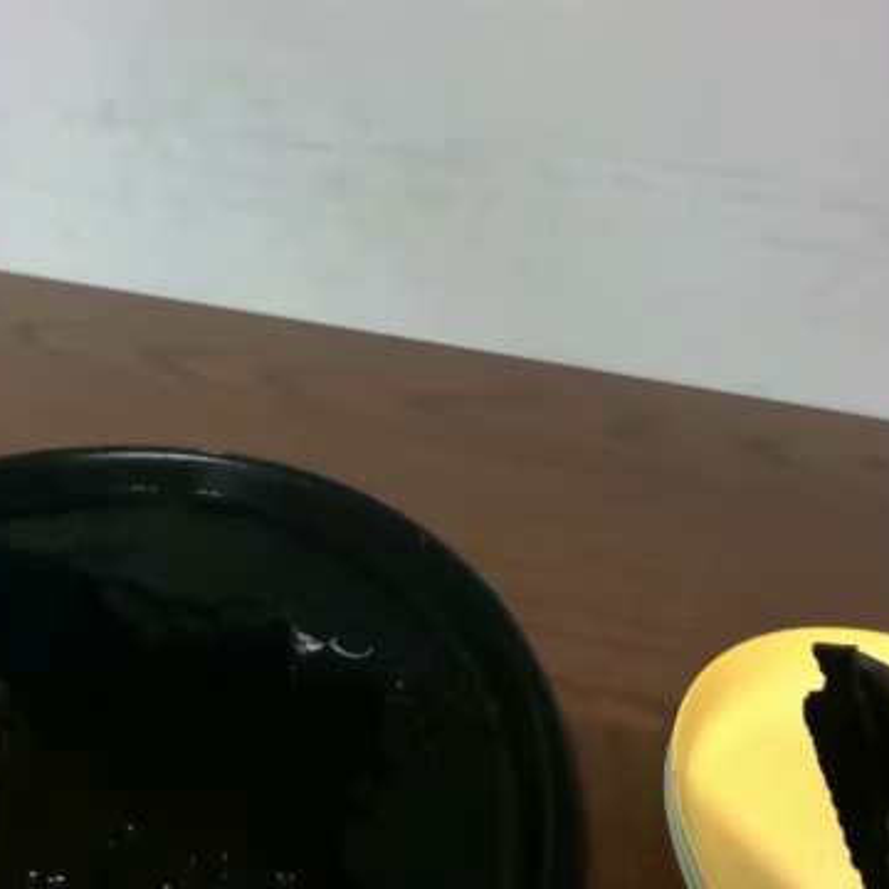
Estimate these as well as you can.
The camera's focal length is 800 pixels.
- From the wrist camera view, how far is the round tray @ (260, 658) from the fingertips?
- Roughly 24.6 centimetres.
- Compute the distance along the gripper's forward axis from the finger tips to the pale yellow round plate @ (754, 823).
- Roughly 12.6 centimetres.
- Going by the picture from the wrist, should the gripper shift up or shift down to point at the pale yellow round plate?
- Down.
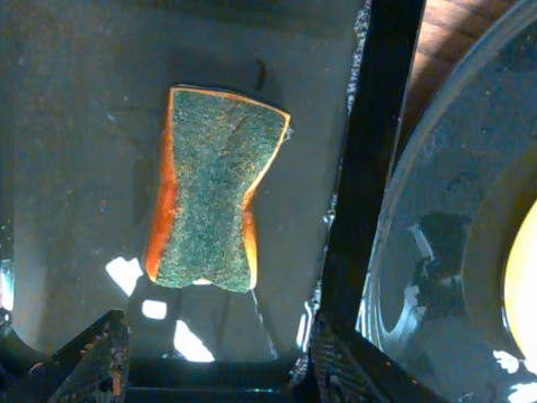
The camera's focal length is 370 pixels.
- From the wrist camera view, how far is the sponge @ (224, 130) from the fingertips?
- Roughly 8.9 centimetres.
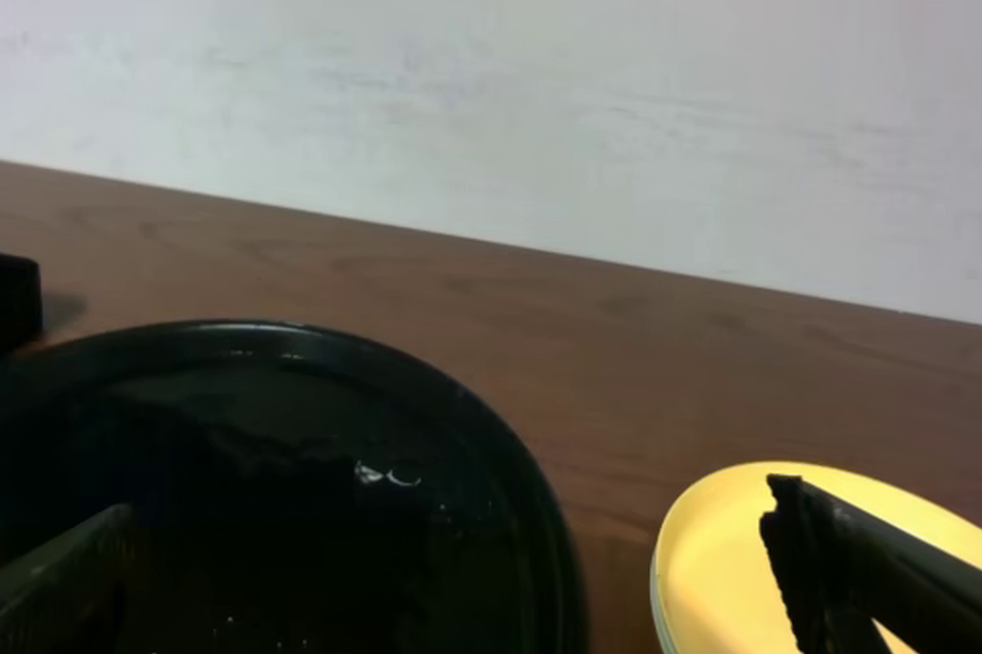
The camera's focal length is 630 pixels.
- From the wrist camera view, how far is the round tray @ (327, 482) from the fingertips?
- Roughly 24.9 centimetres.
